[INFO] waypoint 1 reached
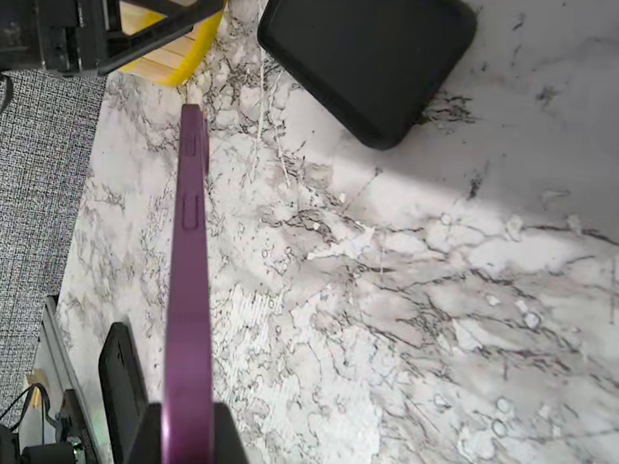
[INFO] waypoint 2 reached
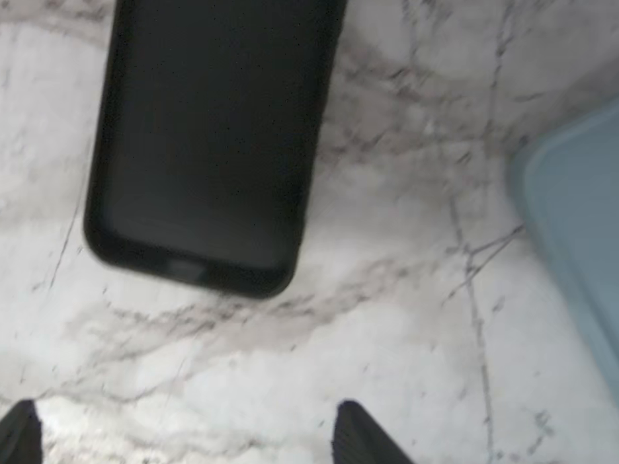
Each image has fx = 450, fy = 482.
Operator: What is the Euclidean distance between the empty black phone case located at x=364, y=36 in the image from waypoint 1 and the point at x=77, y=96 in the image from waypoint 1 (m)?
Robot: Approximately 0.556 m.
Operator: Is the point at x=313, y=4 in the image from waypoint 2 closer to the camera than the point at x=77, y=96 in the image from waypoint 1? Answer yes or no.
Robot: Yes.
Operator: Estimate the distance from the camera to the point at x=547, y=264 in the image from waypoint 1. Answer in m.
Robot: Approximately 0.193 m.
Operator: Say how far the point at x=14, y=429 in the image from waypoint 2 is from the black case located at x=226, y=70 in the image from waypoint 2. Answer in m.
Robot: Approximately 0.111 m.
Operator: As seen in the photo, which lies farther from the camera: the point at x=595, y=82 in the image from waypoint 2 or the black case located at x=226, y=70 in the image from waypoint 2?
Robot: The point at x=595, y=82 in the image from waypoint 2.
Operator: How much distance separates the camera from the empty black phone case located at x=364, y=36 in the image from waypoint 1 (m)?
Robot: Approximately 0.256 m.
